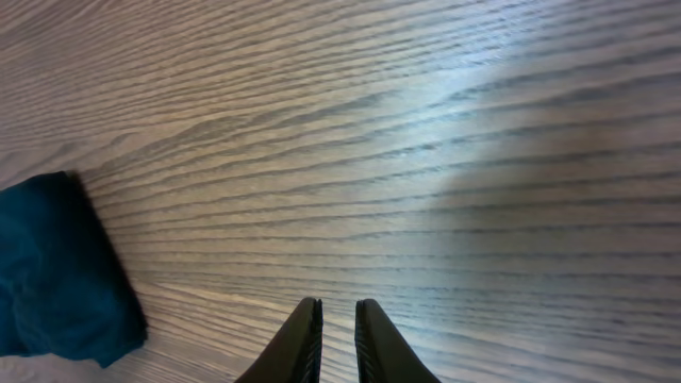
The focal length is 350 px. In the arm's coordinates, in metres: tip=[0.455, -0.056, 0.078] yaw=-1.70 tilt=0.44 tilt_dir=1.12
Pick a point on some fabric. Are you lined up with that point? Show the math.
Fabric: pixel (71, 317)
Going straight down, the gripper lands at: (408, 215)
Error right in the image ≈ -0.260 m
Error up in the image ≈ -0.120 m
Image right, in the arm's axes = (cos(yaw), sin(yaw)) = (cos(-1.70), sin(-1.70)) = (-0.129, -0.992)
Image up, in the arm's axes = (-sin(yaw), cos(yaw)) = (0.992, -0.129)
Move = error right * image right + error up * image up = -0.260 * (-0.129, -0.992) + (-0.120) * (0.992, -0.129) = (-0.085, 0.273) m
Target = tip + move = (0.455, -0.056) + (-0.085, 0.273) = (0.370, 0.217) m
Distance to move = sqrt((-0.085)^2 + 0.273^2) = 0.286 m
Lined up (within 0.02 m)? 0.286 >= 0.02, so no
